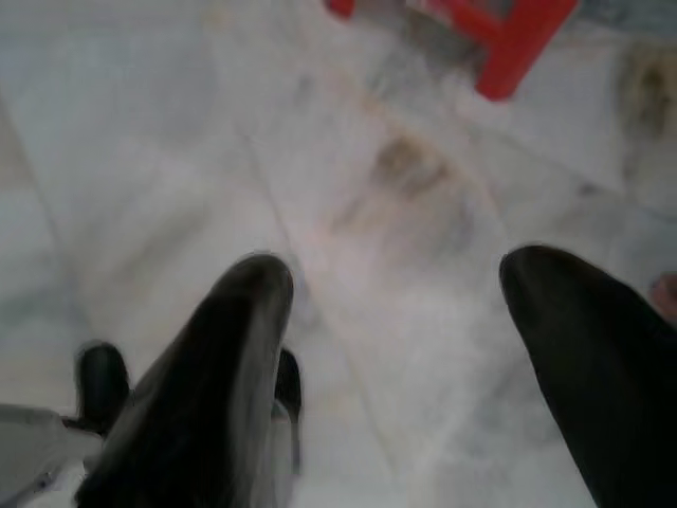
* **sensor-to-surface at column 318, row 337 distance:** 64.9 cm
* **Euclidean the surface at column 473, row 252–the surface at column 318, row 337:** 27.2 cm
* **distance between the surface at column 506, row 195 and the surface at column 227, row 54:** 49.5 cm
